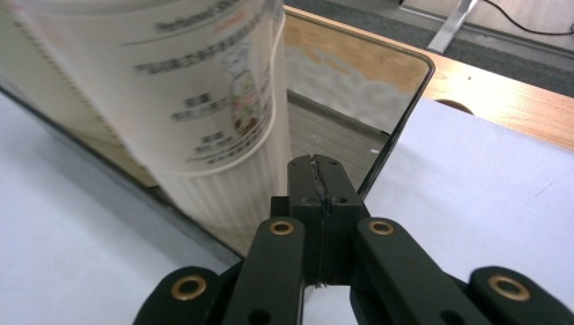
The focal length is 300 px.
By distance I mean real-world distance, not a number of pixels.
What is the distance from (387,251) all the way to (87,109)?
152 mm

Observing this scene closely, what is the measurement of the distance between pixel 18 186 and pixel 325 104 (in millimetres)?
251

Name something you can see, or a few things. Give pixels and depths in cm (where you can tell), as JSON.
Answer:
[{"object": "tray", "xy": [381, 87], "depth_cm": 20.6}, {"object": "cream bottle", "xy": [203, 102]}]

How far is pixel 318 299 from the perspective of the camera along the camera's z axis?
0.173 meters

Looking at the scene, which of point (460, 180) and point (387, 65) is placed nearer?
point (387, 65)

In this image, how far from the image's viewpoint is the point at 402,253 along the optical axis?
61 mm

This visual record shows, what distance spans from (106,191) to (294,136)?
0.149 m

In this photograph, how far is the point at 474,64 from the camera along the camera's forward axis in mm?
1195

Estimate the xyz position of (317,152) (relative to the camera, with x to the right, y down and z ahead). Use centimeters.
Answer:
(2.4, -0.8, 22.9)

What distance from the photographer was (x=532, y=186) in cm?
20.7

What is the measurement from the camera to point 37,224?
0.207 m

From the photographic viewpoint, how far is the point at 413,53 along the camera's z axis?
176mm

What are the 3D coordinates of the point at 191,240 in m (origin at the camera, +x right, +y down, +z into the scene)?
(-0.063, 0.052, 0.196)

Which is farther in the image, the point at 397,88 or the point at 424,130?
the point at 424,130

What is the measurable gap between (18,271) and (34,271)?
1.1 cm

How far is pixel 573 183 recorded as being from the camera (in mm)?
207

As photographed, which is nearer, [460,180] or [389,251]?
[389,251]

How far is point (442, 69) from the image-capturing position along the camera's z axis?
301 millimetres
